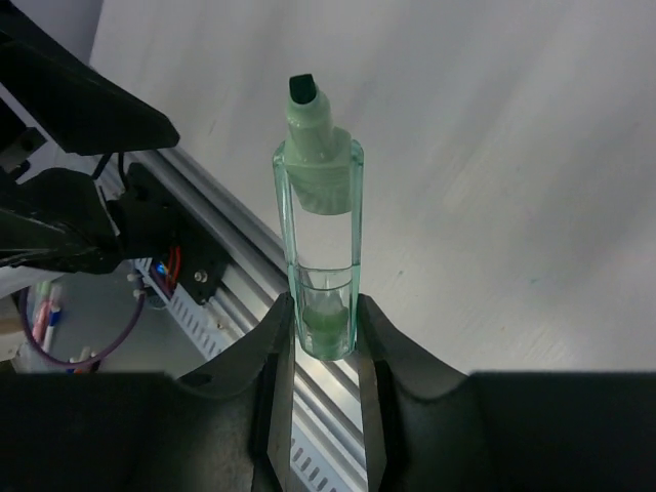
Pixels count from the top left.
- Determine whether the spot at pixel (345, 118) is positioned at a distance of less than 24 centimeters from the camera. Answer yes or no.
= no
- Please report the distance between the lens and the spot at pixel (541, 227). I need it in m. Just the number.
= 0.243
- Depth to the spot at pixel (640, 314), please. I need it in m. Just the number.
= 0.217
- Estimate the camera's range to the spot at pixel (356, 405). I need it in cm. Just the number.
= 32.7
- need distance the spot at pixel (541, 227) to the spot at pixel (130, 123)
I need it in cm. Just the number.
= 23.0
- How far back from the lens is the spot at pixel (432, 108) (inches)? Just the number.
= 10.9
